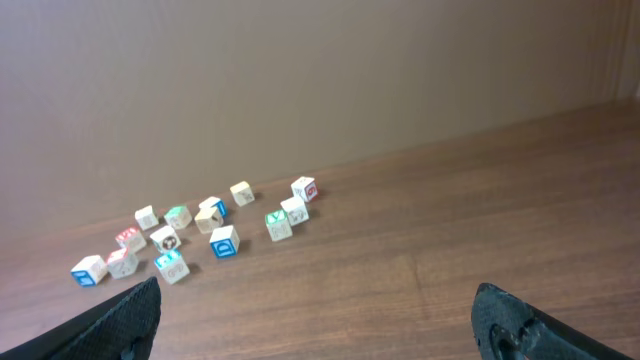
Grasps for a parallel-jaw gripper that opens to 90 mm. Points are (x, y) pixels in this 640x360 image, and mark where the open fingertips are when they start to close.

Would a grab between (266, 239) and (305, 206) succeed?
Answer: Yes

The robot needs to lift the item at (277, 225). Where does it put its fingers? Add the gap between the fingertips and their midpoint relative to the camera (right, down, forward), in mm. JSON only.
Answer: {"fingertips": [[260, 236], [318, 215]], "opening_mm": 88, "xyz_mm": [-39, 67, 470]}

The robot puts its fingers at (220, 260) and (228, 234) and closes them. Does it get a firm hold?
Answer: Yes

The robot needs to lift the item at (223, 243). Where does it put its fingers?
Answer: [[210, 249], [245, 242]]

